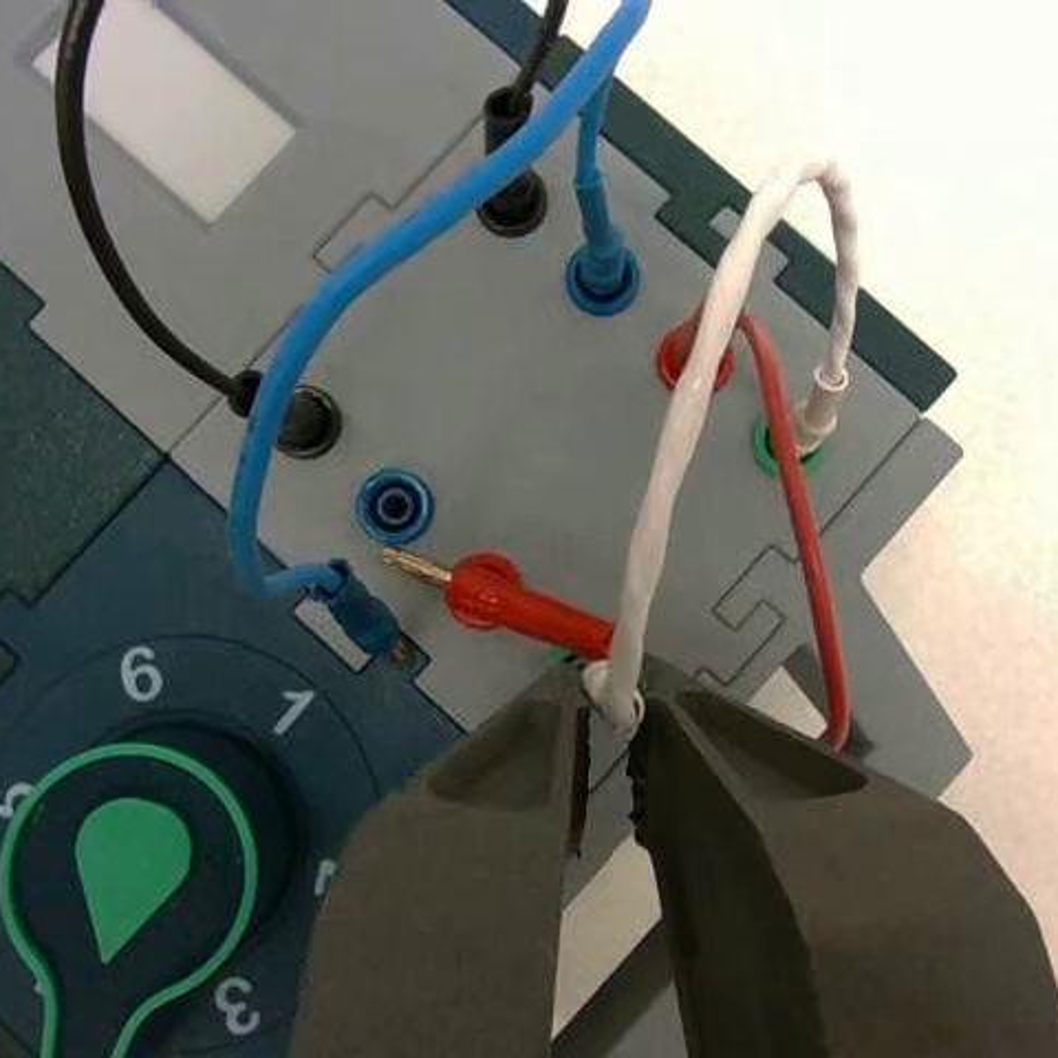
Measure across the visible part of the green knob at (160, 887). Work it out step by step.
True size ≈ 4.0 cm
Endpoints: (8, 931), (254, 861)
Size in pixels = sqrt((254 - 8)^2 + (931 - 861)^2) = 256 px
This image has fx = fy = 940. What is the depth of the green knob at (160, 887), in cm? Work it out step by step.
Distance = focal length * true size / size in pixels = 940 * 4.0 / 256 = 14.7 cm
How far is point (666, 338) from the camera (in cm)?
17.2
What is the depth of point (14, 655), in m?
0.17
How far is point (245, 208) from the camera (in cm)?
17.7
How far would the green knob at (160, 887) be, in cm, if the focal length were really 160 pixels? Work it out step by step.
Distance = focal length * true size / size in pixels = 160 * 4.0 / 256 = 2.5 cm
